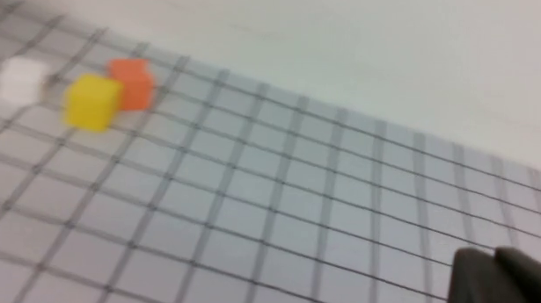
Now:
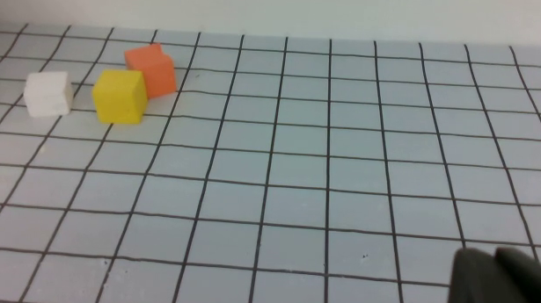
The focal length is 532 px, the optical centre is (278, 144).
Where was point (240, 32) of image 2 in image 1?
[225, 67]
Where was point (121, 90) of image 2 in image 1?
[95, 99]
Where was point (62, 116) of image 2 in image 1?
[30, 106]
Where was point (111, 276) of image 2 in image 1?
[35, 280]
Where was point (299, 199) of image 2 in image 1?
[236, 248]
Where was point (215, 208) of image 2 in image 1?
[154, 237]
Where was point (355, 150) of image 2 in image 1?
[300, 213]
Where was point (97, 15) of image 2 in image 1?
[91, 14]
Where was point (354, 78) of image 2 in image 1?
[318, 142]
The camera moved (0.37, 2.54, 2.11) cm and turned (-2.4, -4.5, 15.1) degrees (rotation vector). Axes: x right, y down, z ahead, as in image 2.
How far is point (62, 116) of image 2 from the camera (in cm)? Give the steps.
In image 1: (30, 106)
Lens distortion: small
With the camera's turn undone = (30, 106) rotated by (2.4, 4.5, -15.1) degrees = (74, 144)
Disparity in y = 144 − 116 = 28 px
Pixels from centre = 144 − 144 = 0 px
Depth = (focal length × move down − pixels from centre × move ahead) ÷ disparity = (532 × 2.54 − 0 × 2.11) ÷ 28 = (1351.28 − 0) ÷ 28 = 1351.28 ÷ 28 = 48.3 cm
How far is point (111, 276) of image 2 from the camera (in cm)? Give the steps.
In image 1: (35, 280)
Lens distortion: small
With the camera's turn undone = (35, 280) rotated by (2.4, 4.5, -15.1) degrees = (124, 304)
Disparity in y = 304 − 276 = 28 px
Pixels from centre = 304 − 144 = 160 px
Depth = (focal length × move down − pixels from centre × move ahead) ÷ disparity = (532 × 2.54 − 160 × 2.11) ÷ 28 = (1351.28 − 337.6) ÷ 28 = 1013.68 ÷ 28 = 36.2 cm
